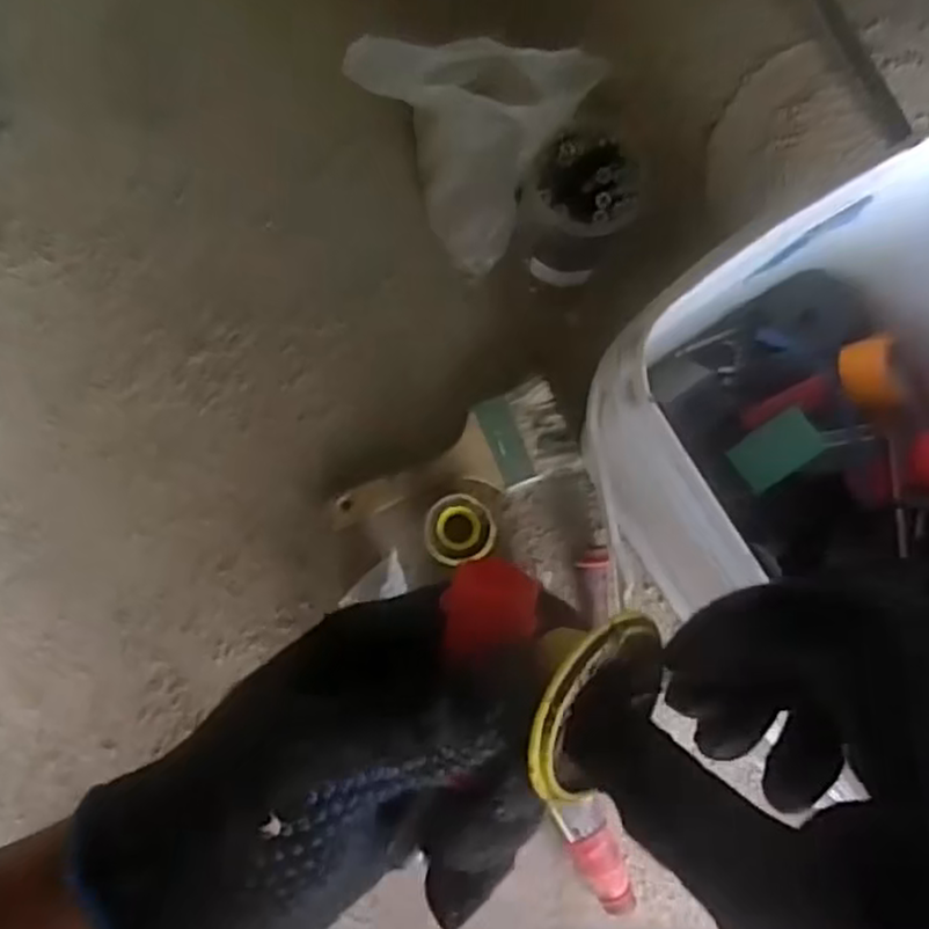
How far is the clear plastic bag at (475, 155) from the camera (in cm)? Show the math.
Endpoints: (341, 67), (607, 67)
Real size ~ 18.6 cm
Size in the image = 607 - 341 = 266 px
Focal length ~ 830 px
Depth = focal length * real size / size in the image = 830 * 18.6 / 266 = 58.0 cm
